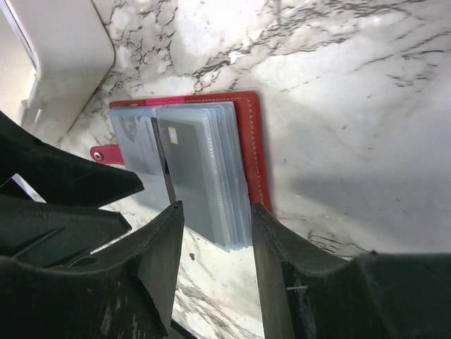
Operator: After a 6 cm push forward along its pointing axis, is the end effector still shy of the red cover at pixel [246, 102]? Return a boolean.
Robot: False
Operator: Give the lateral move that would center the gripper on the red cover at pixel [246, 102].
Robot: 1.6 cm right
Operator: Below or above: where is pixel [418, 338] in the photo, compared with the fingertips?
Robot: Below
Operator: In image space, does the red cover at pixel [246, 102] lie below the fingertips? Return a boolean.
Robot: False
